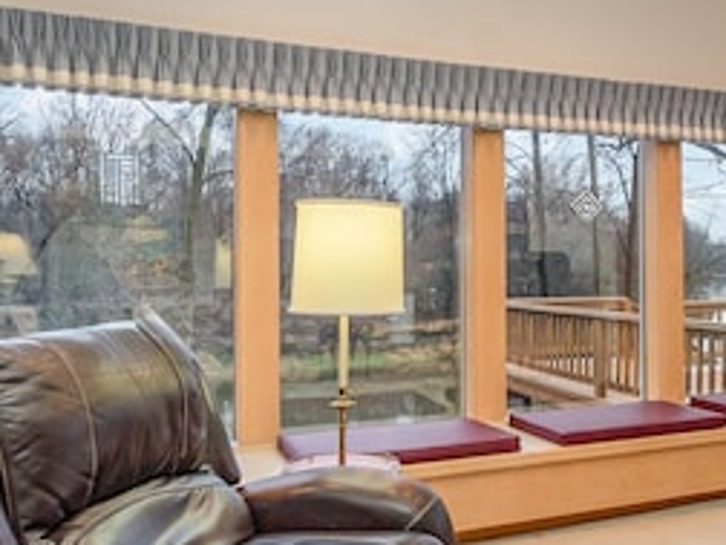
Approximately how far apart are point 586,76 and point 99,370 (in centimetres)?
284

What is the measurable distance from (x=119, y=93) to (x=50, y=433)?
187 centimetres

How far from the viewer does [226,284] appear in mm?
3931

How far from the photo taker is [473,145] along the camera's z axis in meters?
4.18

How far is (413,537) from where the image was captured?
92.1 inches

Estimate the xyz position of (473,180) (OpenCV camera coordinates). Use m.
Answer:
(0.54, -0.44, 4.19)

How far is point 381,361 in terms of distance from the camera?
4.15 metres

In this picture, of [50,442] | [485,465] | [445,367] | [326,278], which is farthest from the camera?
[445,367]

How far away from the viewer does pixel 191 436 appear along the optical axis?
256cm

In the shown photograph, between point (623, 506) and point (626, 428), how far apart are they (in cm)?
35

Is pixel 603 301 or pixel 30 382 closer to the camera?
pixel 30 382

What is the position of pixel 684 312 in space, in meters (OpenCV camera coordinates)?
(1.73, 0.22, 4.54)

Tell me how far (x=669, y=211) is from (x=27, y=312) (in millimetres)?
3000

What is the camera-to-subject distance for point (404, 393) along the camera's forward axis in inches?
166

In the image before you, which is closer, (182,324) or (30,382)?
(30,382)

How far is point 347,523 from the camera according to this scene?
2.48 metres

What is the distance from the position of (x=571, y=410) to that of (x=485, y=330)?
0.56 m

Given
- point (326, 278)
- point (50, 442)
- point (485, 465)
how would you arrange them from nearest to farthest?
1. point (50, 442)
2. point (326, 278)
3. point (485, 465)

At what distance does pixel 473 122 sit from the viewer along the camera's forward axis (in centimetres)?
406

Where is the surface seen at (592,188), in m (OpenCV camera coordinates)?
(1.20, -0.44, 4.46)

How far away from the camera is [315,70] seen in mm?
3828

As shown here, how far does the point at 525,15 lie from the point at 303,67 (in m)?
1.14

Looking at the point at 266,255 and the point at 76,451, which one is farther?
the point at 266,255
